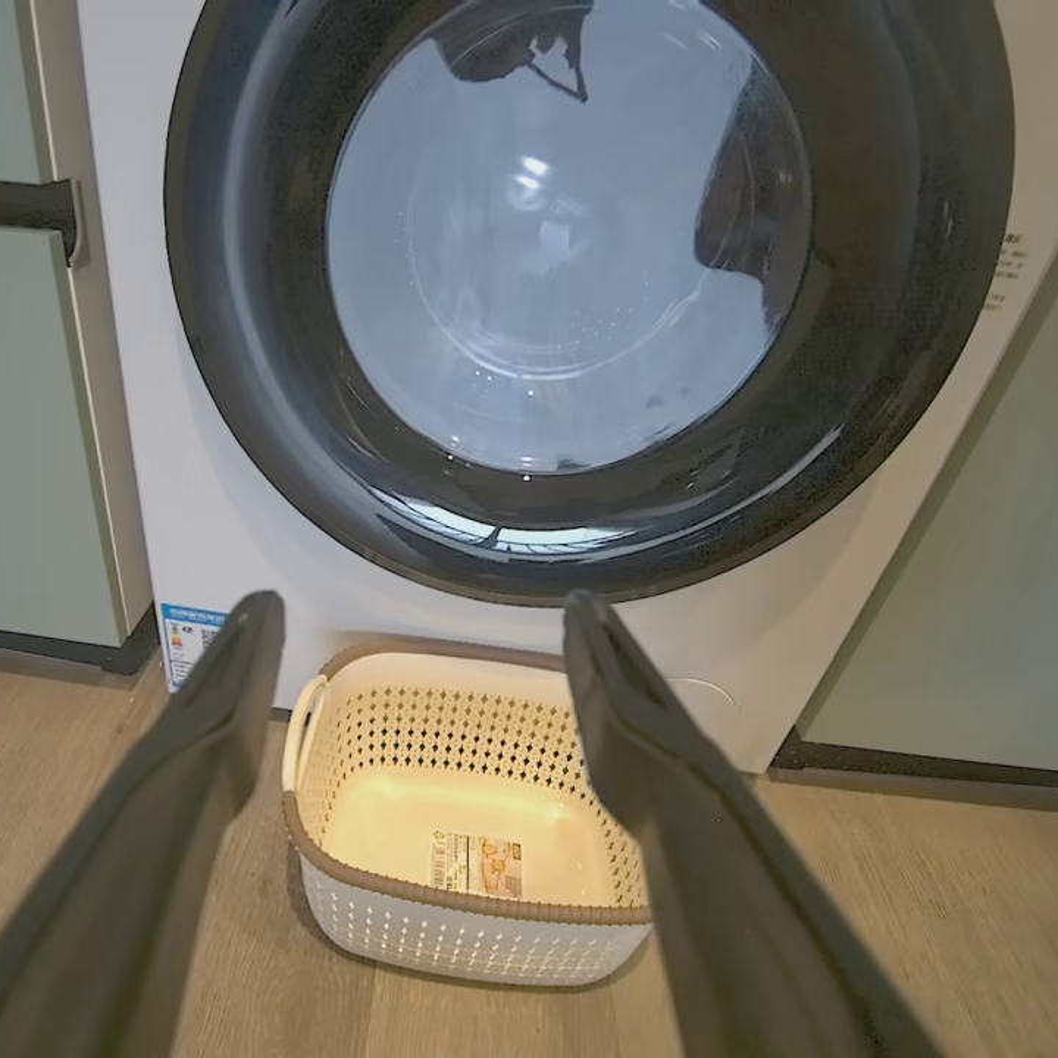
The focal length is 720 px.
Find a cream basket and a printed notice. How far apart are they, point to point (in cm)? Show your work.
Cream basket: pixel (432, 736), depth: about 68.3 cm
Printed notice: pixel (470, 861), depth: about 63.0 cm
Gap in the image plane: about 9.9 cm
Depth gap = 68.3 - 63.0 = 5.3 cm
Straight-line distance = sqrt(gap in the image plane^2 + depth gap^2) = sqrt(9.9^2 + 5.3^2) = 11.2 cm
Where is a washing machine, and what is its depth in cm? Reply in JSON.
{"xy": [576, 262], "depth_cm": 46.1}
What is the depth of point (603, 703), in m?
0.081
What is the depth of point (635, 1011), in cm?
53.8
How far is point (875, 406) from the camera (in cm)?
44.3
